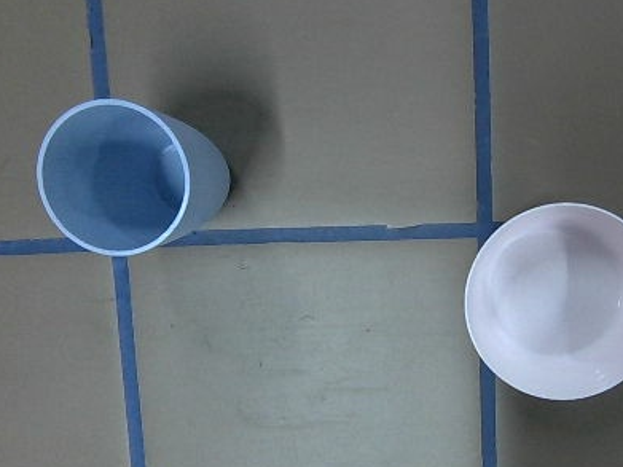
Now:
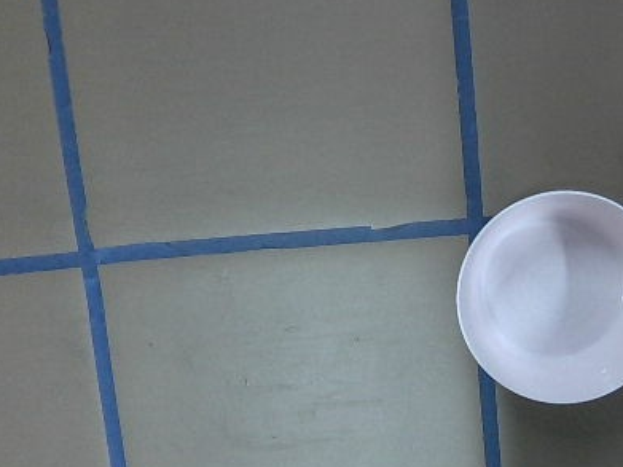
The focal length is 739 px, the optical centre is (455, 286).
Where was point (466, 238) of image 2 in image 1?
[475, 241]
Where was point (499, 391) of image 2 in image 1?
[499, 385]
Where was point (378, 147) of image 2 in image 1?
[397, 151]
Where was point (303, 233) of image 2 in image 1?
[322, 228]
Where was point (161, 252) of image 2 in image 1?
[187, 240]
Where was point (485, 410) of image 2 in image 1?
[484, 402]
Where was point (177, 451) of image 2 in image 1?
[193, 427]
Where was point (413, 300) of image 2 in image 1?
[422, 296]
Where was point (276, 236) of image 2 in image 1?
[296, 230]
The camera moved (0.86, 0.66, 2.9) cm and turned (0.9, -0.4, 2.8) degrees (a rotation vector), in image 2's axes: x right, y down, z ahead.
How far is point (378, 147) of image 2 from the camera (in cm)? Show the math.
Match in image 1: (397, 151)
Lens distortion: small
With the camera's turn undone = (397, 151) rotated by (-0.9, 0.4, -2.8) degrees = (396, 166)
Shift in y = 166 − 147 = 19 px
Pixels from centre = 166 − 286 = -120 px
Depth = (focal length × move down − pixels from centre × move ahead) / shift = (739 × 0.66 − (-120) × 2.9) / 19 = (487.74 − (-348)) / 19 = 835.74 / 19 = 44.0 cm
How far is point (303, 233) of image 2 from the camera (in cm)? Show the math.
Match in image 1: (322, 228)
Lens distortion: small
With the camera's turn undone = (322, 228) rotated by (-0.9, 0.4, -2.8) degrees = (325, 246)
Shift in x = 325 − 303 = 22 px
Pixels from centre = 325 − 455 = -130 px
Depth = (focal length × move right − pixels from centre × move ahead) / shift = (739 × 0.86 − (-130) × 2.9) / 22 = (635.54 − (-377)) / 22 = 1012.54 / 22 = 46.0 cm
